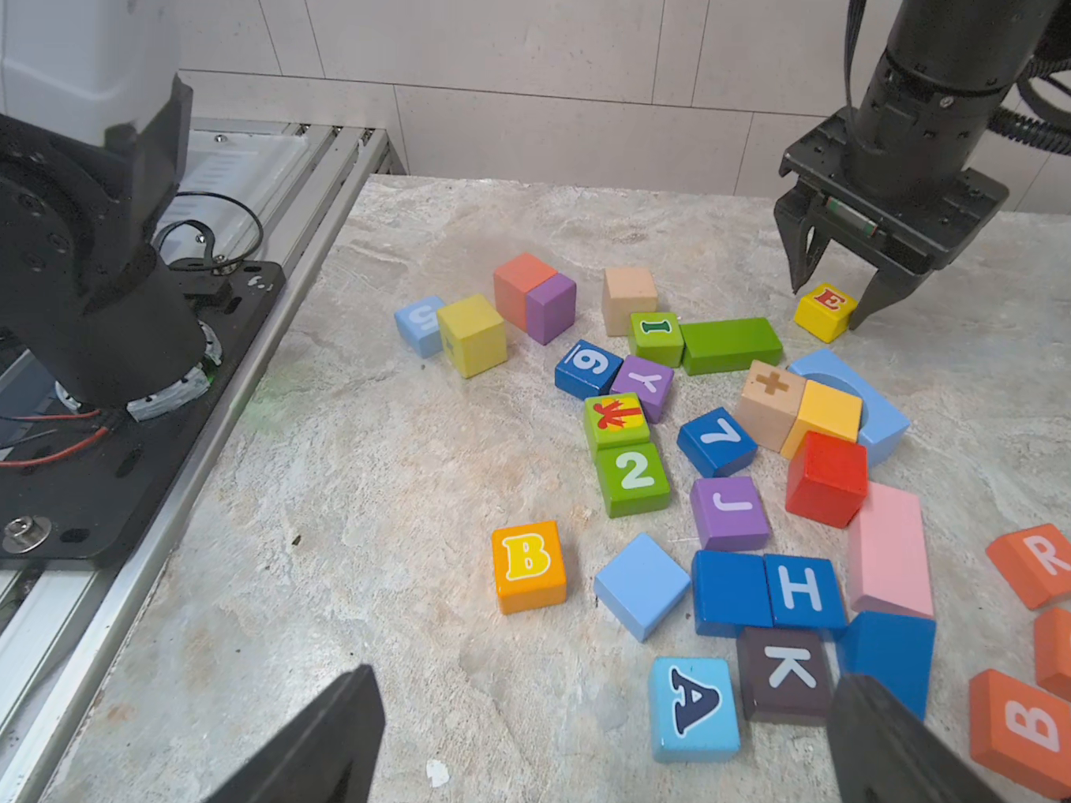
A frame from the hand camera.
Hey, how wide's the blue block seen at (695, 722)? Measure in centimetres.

3.1

